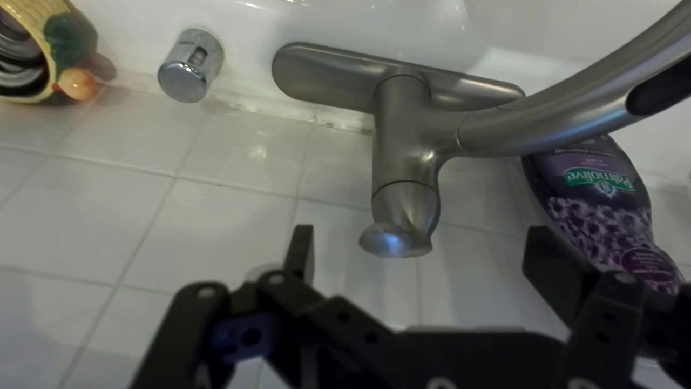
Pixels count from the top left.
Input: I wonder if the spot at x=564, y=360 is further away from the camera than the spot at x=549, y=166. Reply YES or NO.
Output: NO
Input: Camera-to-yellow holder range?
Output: 32.5 cm
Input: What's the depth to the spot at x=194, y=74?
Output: 33.0 cm
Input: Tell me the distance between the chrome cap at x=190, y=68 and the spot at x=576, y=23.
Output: 33.7 cm
